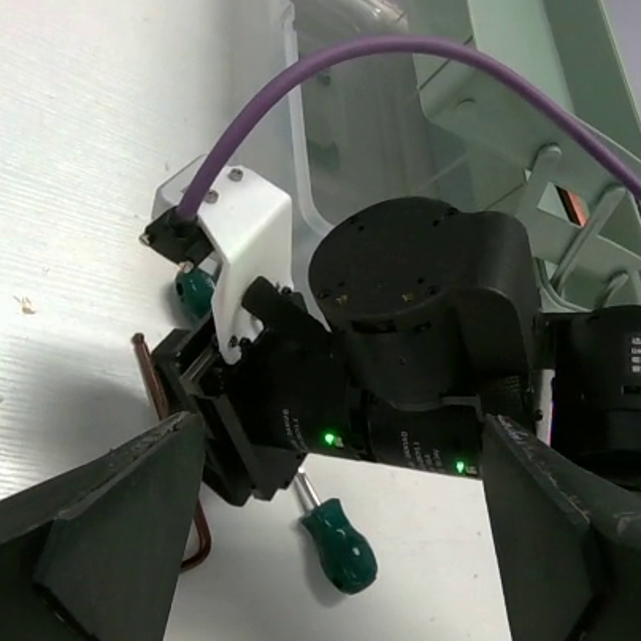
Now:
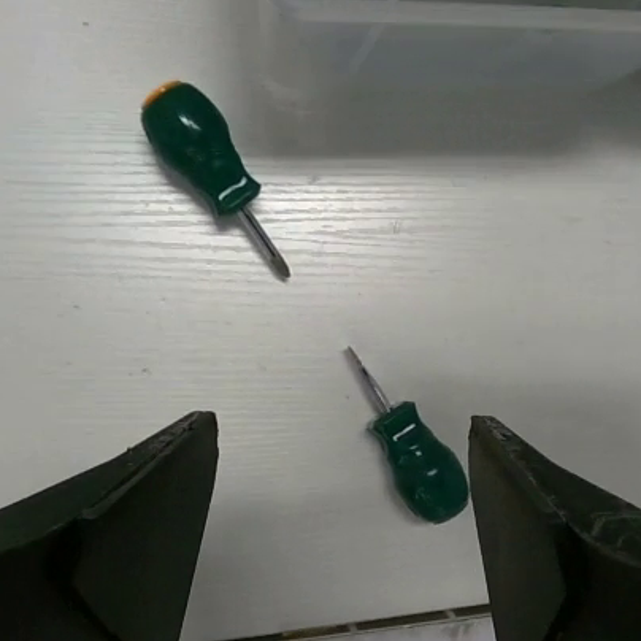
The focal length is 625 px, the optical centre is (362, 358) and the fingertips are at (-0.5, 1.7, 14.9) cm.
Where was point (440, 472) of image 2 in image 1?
[359, 551]
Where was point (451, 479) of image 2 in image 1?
[366, 559]
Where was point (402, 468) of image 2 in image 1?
[329, 549]
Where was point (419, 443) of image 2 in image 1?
[343, 528]
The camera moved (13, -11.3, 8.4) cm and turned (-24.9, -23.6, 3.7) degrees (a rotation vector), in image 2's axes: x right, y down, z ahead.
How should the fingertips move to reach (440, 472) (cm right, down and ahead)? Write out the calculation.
Match in image 1: (359, 551)
Lens distortion: small
With the camera's turn undone = (359, 551) rotated by (24.9, 23.6, -3.7) degrees = (635, 265)
Disparity in y = 265 - 472 = -207 px
Pixels from centre = 265 - 358 = -93 px
Depth = (focal length * move down - pixels from centre * move ahead) / disparity = (625 * (-11.3) - (-93) * 8.4) / (-207) = (-7062.5 - (-781.2)) / (-207) = -6281.3 / (-207) = 30.3 cm
Right of the camera = (x - centre x) * depth / focal length = (440 - 362) * 30.3 / 625 = 3.8 cm
Down from the camera = (y - centre y) * depth / focal length = (472 - 358) * 30.3 / 625 = 5.5 cm
From the fingertips = (right, down, depth) - fingertips = (3.8, 5.5, 30.3) - (-0.5, 1.7, 14.9) = (4.3, 3.8, 15.4) cm
Would the fingertips close on that exact spot? no
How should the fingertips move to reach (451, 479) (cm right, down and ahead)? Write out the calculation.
Match in image 1: (366, 559)
Lens distortion: small
With the camera's turn undone = (366, 559) rotated by (24.9, 23.6, -3.7) degrees = (643, 273)
Disparity in y = 273 - 479 = -206 px
Pixels from centre = 273 - 358 = -85 px
Depth = (focal length * move down - pixels from centre * move ahead) / disparity = (625 * (-11.3) - (-85) * 8.4) / (-206) = (-7062.5 - (-714)) / (-206) = -6348.5 / (-206) = 30.8 cm
Right of the camera = (x - centre x) * depth / focal length = (451 - 362) * 30.8 / 625 = 4.4 cm
Down from the camera = (y - centre y) * depth / focal length = (479 - 358) * 30.8 / 625 = 6.0 cm
From the fingertips = (right, down, depth) - fingertips = (4.4, 6.0, 30.8) - (-0.5, 1.7, 14.9) = (4.9, 4.3, 15.9) cm
Would the fingertips close on that exact spot? no
